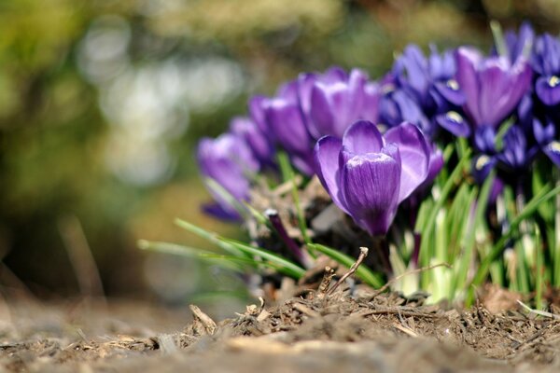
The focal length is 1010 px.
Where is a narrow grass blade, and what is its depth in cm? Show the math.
Pixel: (436, 209)
Edge pixels: (422, 282), (466, 149)
Apparent size = √((466 - 422)² + (282 - 149)²) = 140 px
Physical size ≈ 5.9 cm
Distance from the camera = focal length · physical size / apparent size = 1010 · 5.9 / 140 = 42.6 cm
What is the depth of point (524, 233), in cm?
44.6
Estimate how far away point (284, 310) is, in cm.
37.3
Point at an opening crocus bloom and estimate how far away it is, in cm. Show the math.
Pixel: (372, 171)
Edge pixels: (328, 191), (427, 145)
Apparent size = √((427 - 328)² + (191 - 145)²) = 109 px
Physical size ≈ 4.3 cm
Distance from the camera = focal length · physical size / apparent size = 1010 · 4.3 / 109 = 39.8 cm
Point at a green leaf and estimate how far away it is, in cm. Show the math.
Pixel: (245, 250)
Edge pixels: (175, 222), (304, 272)
Apparent size = √((304 - 175)² + (272 - 222)²) = 138 px
Physical size ≈ 6.1 cm
Distance from the camera = focal length · physical size / apparent size = 1010 · 6.1 / 138 = 44.6 cm
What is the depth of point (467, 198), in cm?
44.3
